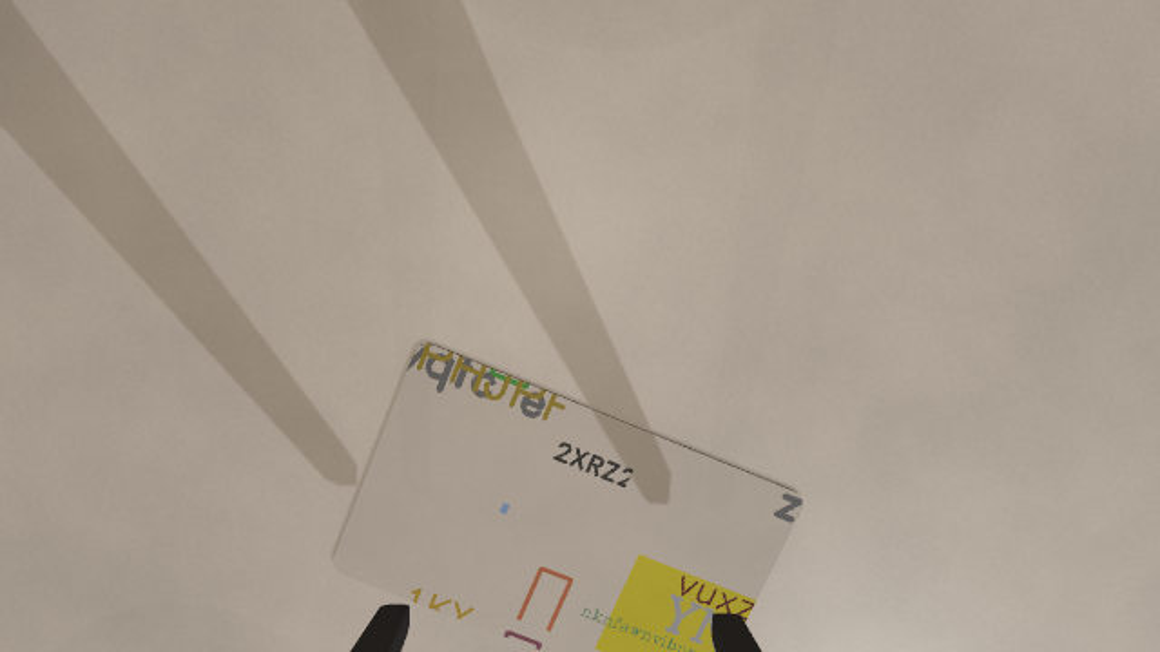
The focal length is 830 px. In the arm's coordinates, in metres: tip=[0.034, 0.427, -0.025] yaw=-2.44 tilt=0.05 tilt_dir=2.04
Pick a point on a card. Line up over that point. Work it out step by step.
Card: at (557, 517)
Going straight down, the gripper lands at: (563, 568)
Gap right in the picture ≈ -0.002 m
Gap up in the picture ≈ 0.012 m
Picture right, in the arm's axes = (cos(yaw), sin(yaw)) = (cos(-2.44), sin(-2.44)) = (-0.764, -0.645)
Picture up, in the arm's axes = (-sin(yaw), cos(yaw)) = (0.645, -0.764)
Move = gap right × picture right + gap up × picture up = -0.002 × (-0.764, -0.645) + 0.012 × (0.645, -0.764) = (0.009, -0.008) m
Target = tip + move = (0.034, 0.427) + (0.009, -0.008) = (0.043, 0.419) m
Length of the move = √(0.009² + (-0.008)²) = 0.012 m
Lined up before moving (within 0.02 m)? 0.012 < 0.02, so yes
